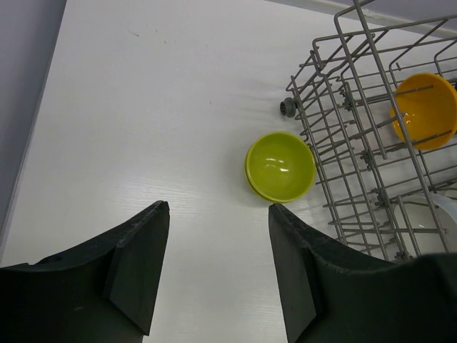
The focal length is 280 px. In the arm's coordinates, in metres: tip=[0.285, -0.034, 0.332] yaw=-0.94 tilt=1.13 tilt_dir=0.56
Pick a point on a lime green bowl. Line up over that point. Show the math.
Lime green bowl: pixel (280, 166)
Going straight down, the gripper lands at: (197, 231)
Gap right in the image ≈ 0.134 m
Gap up in the image ≈ 0.106 m
Image right, in the arm's axes = (cos(yaw), sin(yaw)) = (cos(-0.94), sin(-0.94)) = (0.590, -0.808)
Image up, in the arm's axes = (-sin(yaw), cos(yaw)) = (0.808, 0.590)
Move = gap right × image right + gap up × image up = 0.134 × (0.590, -0.808) + 0.106 × (0.808, 0.590) = (0.165, -0.046) m
Target = tip + move = (0.285, -0.034) + (0.165, -0.046) = (0.450, -0.080) m
Distance to move = √(0.165² + (-0.046)²) = 0.171 m
Already lined up (within 0.02 m)? 0.171 ≥ 0.02, so no
